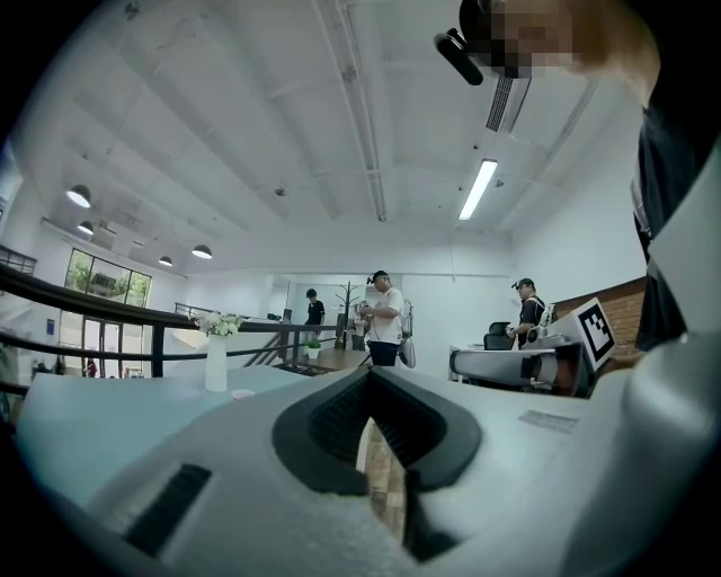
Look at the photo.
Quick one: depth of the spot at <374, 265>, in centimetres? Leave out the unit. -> 350.1
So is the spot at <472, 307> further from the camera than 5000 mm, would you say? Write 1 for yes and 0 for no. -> 0
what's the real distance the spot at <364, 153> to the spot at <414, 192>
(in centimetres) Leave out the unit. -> 119.7
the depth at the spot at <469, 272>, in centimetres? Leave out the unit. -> 313.9
